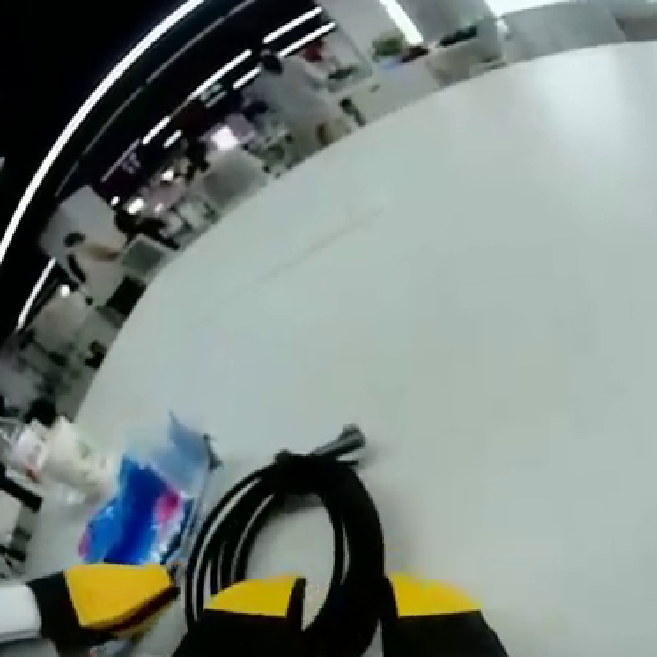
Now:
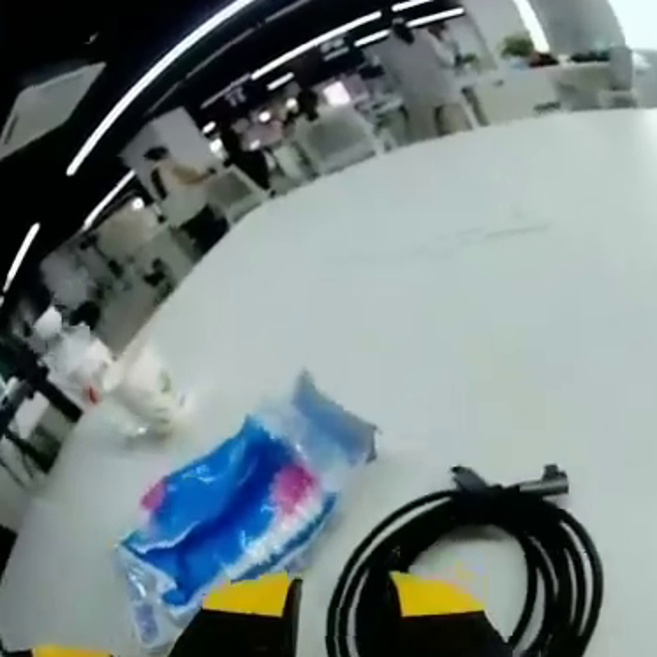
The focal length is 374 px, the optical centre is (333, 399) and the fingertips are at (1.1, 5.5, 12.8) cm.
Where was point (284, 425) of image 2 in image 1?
[153, 455]
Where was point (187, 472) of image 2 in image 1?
[100, 515]
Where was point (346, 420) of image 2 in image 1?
[191, 438]
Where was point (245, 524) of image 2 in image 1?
[141, 543]
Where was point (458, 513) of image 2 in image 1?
[273, 490]
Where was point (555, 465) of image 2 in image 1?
[352, 425]
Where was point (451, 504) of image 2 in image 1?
[262, 483]
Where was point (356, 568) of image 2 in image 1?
[201, 555]
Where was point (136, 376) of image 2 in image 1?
[58, 448]
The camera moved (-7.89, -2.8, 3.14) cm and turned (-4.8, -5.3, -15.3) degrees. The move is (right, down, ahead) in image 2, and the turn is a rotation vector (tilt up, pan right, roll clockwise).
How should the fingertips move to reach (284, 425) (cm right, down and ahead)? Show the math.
In image 1: (153, 455)
Lens distortion: too large to triangulate
Depth by eye: about 24.3 cm
Right of the camera = (x - centre x) * depth / focal length = (284 - 333) * 24.3 / 374 = -3.2 cm
Down from the camera = (y - centre y) * depth / focal length = (425 - 399) * 24.3 / 374 = 1.7 cm
Offset = (right, down, depth) - fingertips = (-3.2, 1.7, 24.3) - (1.1, 5.5, 12.8) = (-4.3, -3.8, 11.5) cm
Would closing now pinch that exact spot? no
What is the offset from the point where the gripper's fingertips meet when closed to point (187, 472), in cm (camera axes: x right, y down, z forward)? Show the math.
In image 1: (100, 515)
Lens distortion: too large to triangulate
Depth by eye: about 24.4 cm
Right of the camera: about -10.2 cm
Down from the camera: about 5.1 cm
Offset = (right, down, depth) - fingertips = (-10.2, 5.1, 24.4) - (1.1, 5.5, 12.8) = (-11.3, -0.4, 11.6) cm
Would closing now pinch that exact spot? no
